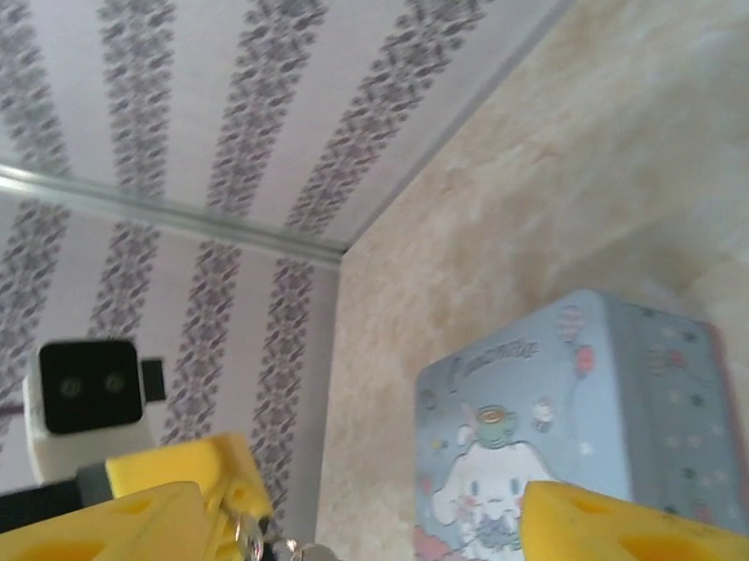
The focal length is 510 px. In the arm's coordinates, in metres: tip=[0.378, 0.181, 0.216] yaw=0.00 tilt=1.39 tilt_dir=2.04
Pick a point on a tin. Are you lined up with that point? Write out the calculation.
Tin: at (579, 439)
Spot straight below the gripper: right of the picture
Gap right in the picture ≈ -0.066 m
Gap up in the picture ≈ 0.055 m
Picture right, in the arm's axes = (cos(yaw), sin(yaw)) = (cos(0.00), sin(0.00)) = (1.000, 0.000)
Picture up, in the arm's axes = (-sin(yaw), cos(yaw)) = (0.000, 1.000)
Move = gap right * picture right + gap up * picture up = -0.066 * (1.000, 0.000) + 0.055 * (0.000, 1.000) = (-0.066, 0.055) m
Target = tip + move = (0.378, 0.181) + (-0.066, 0.055) = (0.312, 0.236) m
Distance to move = sqrt((-0.066)^2 + 0.055^2) = 0.086 m
Lined up (within 0.02 m)? 0.086 >= 0.02, so no
